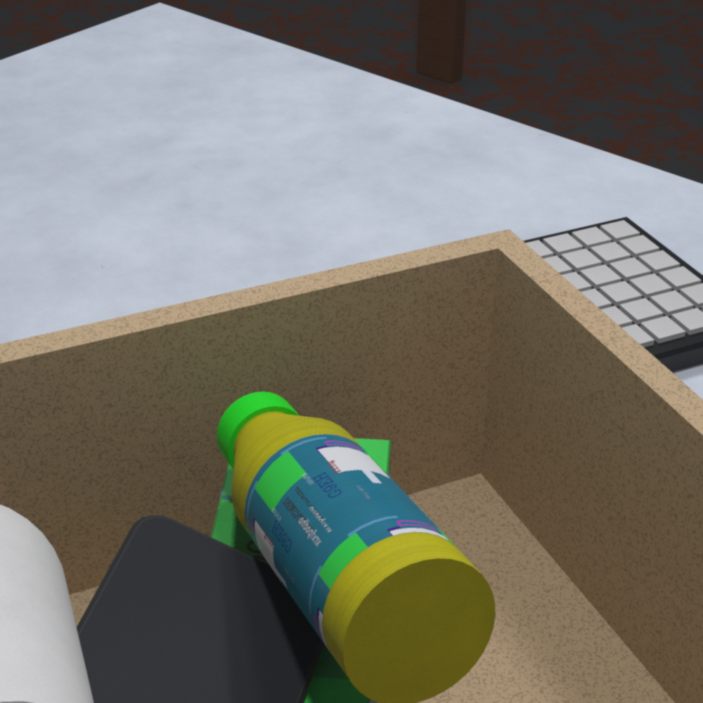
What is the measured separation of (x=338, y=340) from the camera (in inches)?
21.76

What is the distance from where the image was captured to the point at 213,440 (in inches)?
21.74

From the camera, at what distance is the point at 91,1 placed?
3823 mm

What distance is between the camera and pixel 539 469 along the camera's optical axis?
575mm

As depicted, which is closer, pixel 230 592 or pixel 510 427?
pixel 230 592

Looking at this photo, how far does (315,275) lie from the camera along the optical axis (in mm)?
544

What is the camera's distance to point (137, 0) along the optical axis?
3.835 m

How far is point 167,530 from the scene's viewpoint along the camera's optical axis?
0.443 m

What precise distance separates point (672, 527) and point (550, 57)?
10.366 feet

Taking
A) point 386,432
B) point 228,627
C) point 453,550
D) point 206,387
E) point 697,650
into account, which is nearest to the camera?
point 453,550

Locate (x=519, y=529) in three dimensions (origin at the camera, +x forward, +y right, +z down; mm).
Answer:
(597, 72, 77)

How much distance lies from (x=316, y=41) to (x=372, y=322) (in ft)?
10.304

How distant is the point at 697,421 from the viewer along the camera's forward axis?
46.7cm

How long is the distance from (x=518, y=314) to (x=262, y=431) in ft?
0.487

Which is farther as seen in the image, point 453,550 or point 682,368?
point 682,368

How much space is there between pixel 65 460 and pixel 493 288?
0.186 metres

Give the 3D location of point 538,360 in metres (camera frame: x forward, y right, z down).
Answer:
(0.554, 0.075, 0.004)
